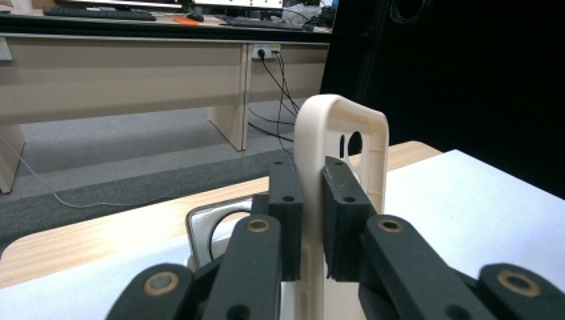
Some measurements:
Quick one: how much further out is pixel (280, 80) than pixel (421, 66)? A rough figure will do. I'd say 20 inches.
Quick one: how much further out is pixel (276, 46) than the cream phone case at (312, 146)? A rough figure will do. I'd say 59 inches.
Quick one: how much further out is pixel (191, 188) than pixel (145, 211)? A rough figure will do. I'd say 44 inches.
Is pixel (395, 223) nearer to the camera than pixel (455, 116), or the other way round? That would be pixel (395, 223).
